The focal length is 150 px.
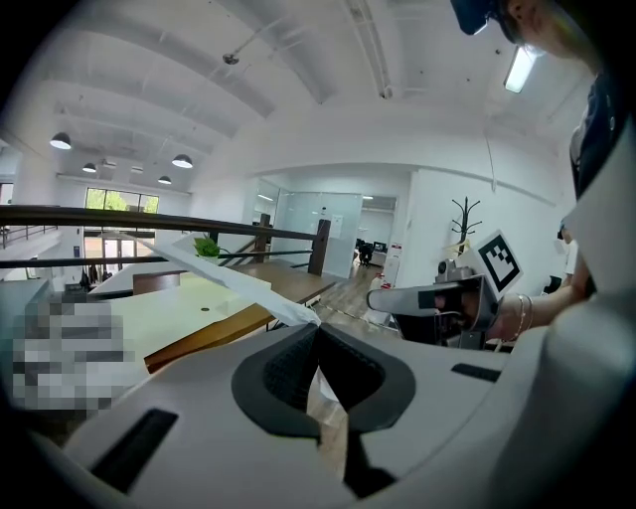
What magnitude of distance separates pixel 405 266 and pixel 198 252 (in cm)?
205.8

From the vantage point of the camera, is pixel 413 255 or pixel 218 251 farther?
pixel 413 255

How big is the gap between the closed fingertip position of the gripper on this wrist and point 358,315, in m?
2.33

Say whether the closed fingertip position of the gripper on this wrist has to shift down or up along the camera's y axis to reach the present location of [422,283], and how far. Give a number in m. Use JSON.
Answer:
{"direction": "down", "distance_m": 0.334}

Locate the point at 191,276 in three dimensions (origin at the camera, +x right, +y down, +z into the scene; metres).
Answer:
(-0.549, 0.105, 0.541)

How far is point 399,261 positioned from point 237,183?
4293 mm

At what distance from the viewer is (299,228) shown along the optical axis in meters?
4.63

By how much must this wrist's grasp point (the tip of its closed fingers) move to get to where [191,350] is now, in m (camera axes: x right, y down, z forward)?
(-0.295, 0.170, 0.137)

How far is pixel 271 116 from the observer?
2838 millimetres

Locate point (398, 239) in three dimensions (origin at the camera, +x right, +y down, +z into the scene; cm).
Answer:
(179.1, -30.1, 304.5)

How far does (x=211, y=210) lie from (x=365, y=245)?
498.1 cm

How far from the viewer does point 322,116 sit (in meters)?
2.24

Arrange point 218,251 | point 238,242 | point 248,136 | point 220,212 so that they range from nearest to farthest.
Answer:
point 218,251, point 238,242, point 248,136, point 220,212

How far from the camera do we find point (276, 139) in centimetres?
272.2

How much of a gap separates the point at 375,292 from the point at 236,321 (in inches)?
16.91

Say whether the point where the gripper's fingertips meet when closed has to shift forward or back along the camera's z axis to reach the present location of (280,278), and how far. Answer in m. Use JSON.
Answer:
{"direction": "forward", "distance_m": 0.777}

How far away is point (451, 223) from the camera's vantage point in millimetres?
1446

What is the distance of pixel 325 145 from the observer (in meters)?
2.22

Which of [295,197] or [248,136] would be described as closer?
[248,136]

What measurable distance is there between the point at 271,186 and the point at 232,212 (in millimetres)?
1536

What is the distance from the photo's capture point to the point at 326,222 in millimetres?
2286

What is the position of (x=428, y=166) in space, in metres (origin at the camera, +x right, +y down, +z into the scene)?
(1.453, -1.125, 1.532)

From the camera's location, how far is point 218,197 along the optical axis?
12.642ft

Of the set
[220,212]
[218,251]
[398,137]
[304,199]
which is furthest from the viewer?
[304,199]

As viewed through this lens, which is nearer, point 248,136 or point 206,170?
point 248,136

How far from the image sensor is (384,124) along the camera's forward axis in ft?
5.79

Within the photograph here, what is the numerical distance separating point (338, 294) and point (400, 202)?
2.62 metres
